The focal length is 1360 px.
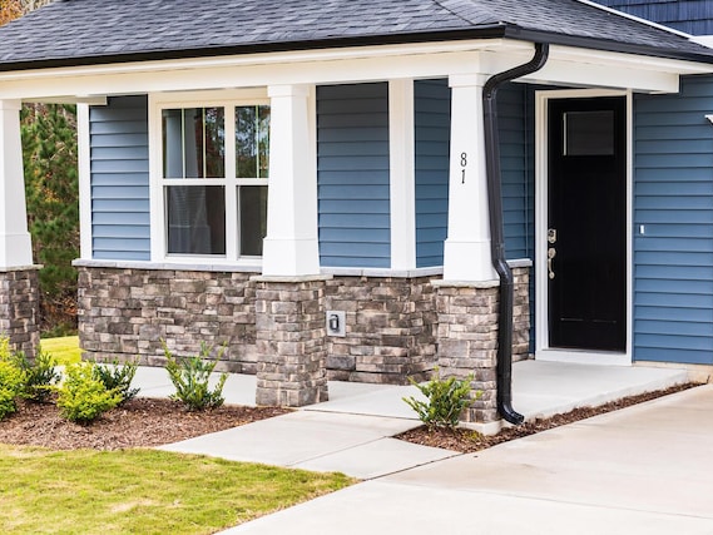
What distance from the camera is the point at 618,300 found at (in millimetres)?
12993

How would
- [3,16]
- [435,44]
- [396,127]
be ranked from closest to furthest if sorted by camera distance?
[435,44], [396,127], [3,16]

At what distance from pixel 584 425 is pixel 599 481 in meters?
1.93

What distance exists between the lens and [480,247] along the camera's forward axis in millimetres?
9821

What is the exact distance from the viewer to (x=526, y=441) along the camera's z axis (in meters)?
9.73

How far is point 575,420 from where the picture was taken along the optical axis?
10.6 metres

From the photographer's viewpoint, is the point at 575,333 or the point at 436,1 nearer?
the point at 436,1

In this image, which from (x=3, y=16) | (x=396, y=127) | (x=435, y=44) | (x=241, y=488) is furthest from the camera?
(x=3, y=16)

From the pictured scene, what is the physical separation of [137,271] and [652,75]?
5313 mm

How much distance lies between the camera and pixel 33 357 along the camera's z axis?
495 inches

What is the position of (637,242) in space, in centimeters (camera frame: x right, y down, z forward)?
(262, -23, 1270)

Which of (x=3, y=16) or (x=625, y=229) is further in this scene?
(x=3, y=16)

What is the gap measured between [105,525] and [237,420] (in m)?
3.07

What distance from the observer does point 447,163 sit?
12149 millimetres

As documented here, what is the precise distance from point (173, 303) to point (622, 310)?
4.33 meters

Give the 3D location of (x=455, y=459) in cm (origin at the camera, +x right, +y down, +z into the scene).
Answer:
(67, 130, 920)

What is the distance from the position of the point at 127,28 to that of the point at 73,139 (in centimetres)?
976

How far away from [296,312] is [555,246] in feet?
11.6

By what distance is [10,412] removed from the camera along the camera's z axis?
10827 millimetres

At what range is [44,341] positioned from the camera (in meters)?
17.3

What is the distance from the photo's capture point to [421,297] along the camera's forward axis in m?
11.9

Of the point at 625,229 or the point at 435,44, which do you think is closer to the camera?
the point at 435,44

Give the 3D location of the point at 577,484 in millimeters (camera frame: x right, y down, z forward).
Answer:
(1362, 1339, 8415)
